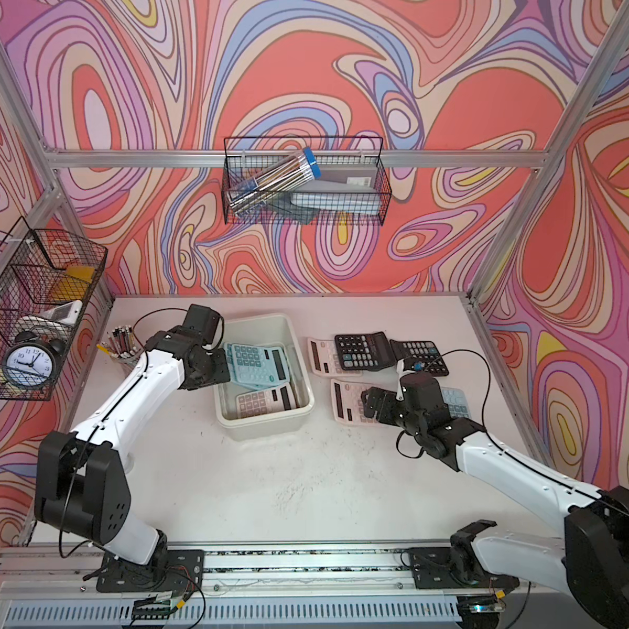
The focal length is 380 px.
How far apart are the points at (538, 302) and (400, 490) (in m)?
0.59
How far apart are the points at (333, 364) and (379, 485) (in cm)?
31.8
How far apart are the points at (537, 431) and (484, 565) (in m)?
0.51
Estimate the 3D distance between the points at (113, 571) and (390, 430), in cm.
66.6
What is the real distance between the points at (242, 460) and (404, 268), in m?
0.75
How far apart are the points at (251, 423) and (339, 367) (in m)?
0.33
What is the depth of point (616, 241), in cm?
74.8
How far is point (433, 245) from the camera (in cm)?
113.6
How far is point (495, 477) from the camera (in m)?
0.55
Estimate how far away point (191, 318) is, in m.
0.68
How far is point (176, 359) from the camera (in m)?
0.58
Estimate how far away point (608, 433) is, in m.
0.77
